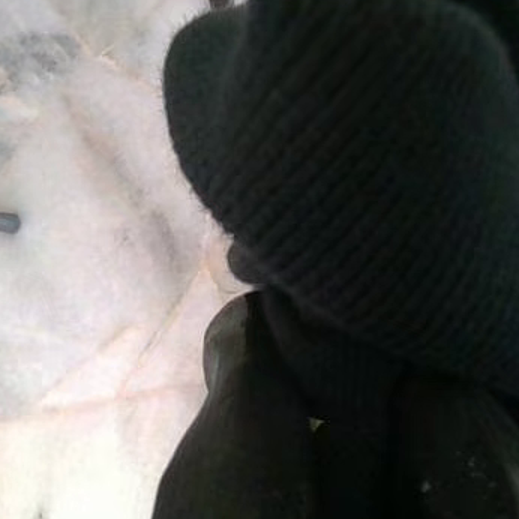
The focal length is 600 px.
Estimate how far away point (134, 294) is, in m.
0.72
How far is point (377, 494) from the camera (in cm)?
6.5
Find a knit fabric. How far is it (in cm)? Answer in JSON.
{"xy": [357, 123], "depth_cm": 5.4}
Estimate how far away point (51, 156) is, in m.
0.78
